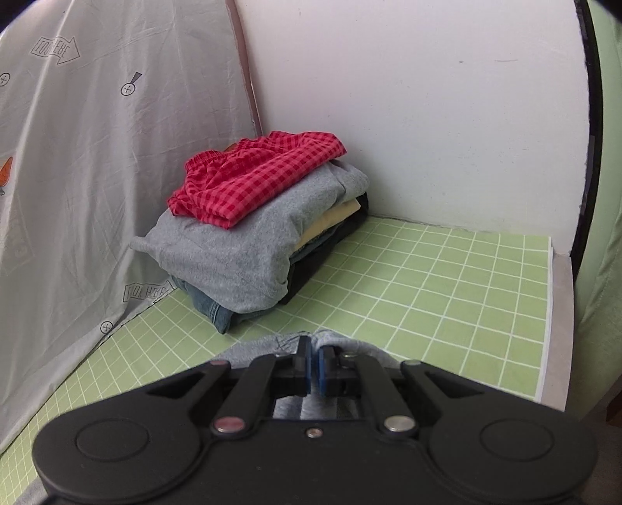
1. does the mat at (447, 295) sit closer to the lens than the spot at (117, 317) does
yes
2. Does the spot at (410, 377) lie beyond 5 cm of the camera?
yes
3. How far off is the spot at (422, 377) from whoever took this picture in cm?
7.7 cm
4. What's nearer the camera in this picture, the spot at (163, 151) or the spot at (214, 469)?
the spot at (214, 469)
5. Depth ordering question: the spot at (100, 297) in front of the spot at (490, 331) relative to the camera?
no
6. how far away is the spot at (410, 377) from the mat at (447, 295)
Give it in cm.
33.0 cm
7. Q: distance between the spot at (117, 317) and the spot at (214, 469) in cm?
59.8 cm
